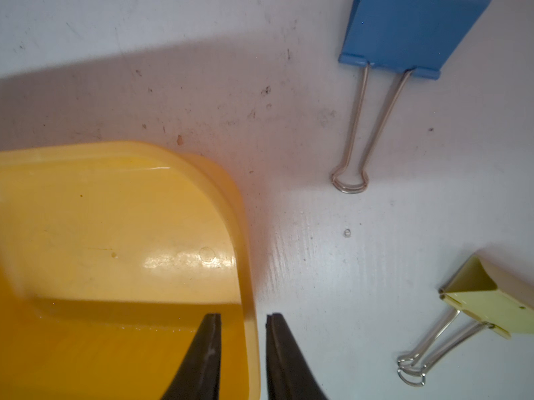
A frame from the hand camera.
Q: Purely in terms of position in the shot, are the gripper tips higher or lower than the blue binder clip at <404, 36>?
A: Lower
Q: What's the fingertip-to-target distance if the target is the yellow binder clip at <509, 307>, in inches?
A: 6.1 inches
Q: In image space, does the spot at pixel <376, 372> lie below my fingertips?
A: Yes
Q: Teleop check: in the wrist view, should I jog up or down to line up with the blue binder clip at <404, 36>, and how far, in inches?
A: Up by 4.2 inches
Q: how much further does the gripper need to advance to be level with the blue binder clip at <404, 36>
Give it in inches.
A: 2.7 inches
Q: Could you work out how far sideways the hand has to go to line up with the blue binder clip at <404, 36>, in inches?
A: Right by 2.9 inches
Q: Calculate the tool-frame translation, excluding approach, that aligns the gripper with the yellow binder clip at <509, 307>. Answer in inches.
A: Right by 5.9 inches, down by 0.9 inches
